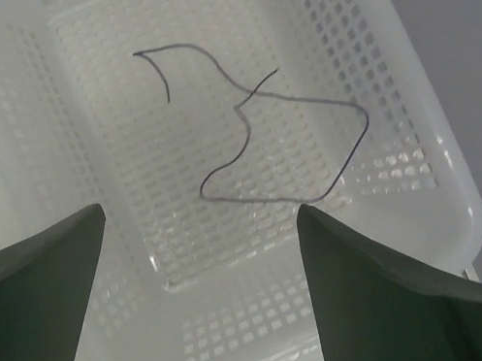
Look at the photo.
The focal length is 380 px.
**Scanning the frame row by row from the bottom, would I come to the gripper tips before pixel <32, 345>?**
No.

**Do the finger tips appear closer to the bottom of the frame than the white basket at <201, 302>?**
No.

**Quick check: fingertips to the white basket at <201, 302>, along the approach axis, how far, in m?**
Along the gripper's pointing direction, the white basket at <201, 302> lies ahead of the fingertips by 0.03 metres.

